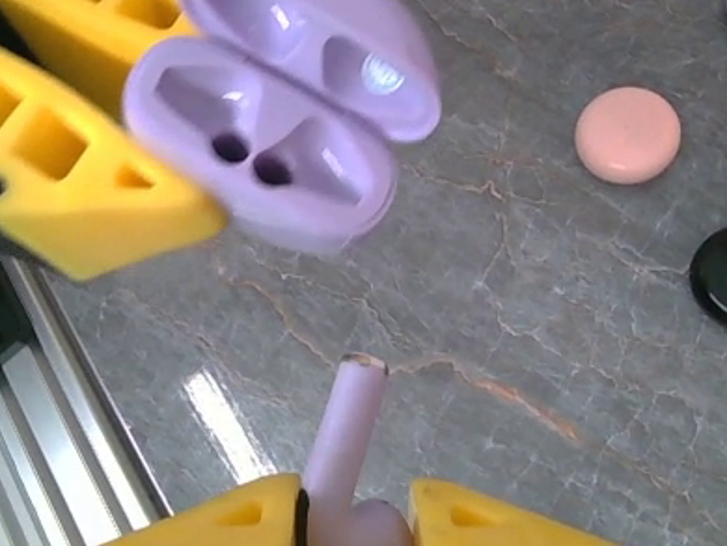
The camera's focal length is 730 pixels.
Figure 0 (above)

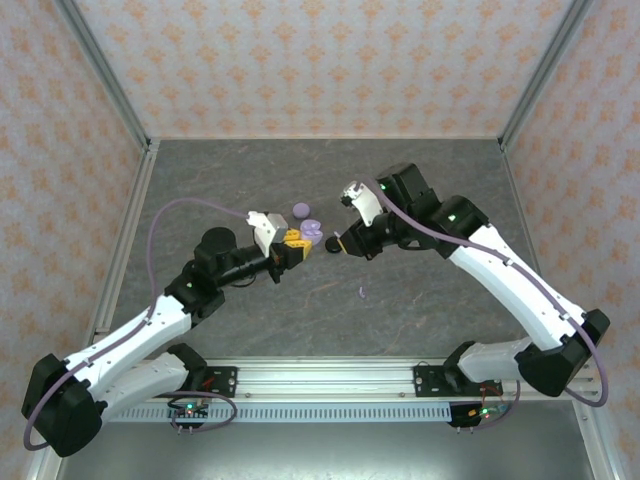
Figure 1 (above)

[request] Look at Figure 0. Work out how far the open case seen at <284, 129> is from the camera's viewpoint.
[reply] around 12.1 cm
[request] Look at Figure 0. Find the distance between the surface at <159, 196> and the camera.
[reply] around 12.3 cm
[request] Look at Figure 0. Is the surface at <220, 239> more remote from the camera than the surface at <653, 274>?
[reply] yep
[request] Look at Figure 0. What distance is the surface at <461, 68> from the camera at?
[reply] around 40.8 cm
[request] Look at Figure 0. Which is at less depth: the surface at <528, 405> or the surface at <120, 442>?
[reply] the surface at <528, 405>
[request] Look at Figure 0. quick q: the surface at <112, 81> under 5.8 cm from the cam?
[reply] nope
